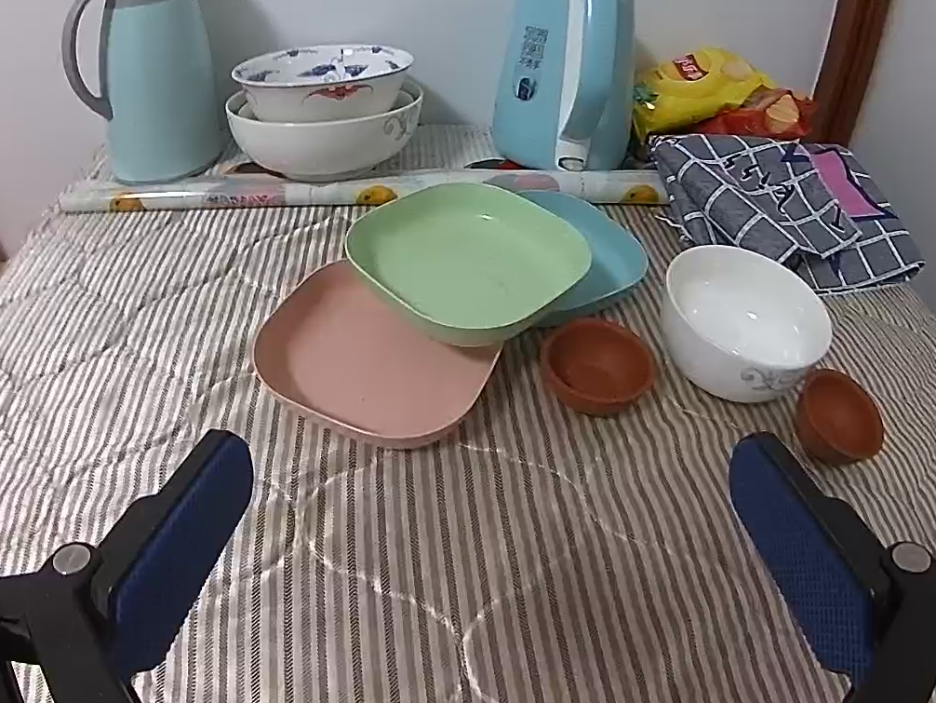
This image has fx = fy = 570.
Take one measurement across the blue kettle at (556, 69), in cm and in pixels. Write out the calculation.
True size ≈ 12.9 cm
Edges: (502, 65), (632, 75)
Apparent size = √((632 − 502)² + (75 − 65)²) = 130 px
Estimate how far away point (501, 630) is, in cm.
22.6
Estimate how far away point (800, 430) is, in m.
0.311
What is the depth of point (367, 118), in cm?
45.4
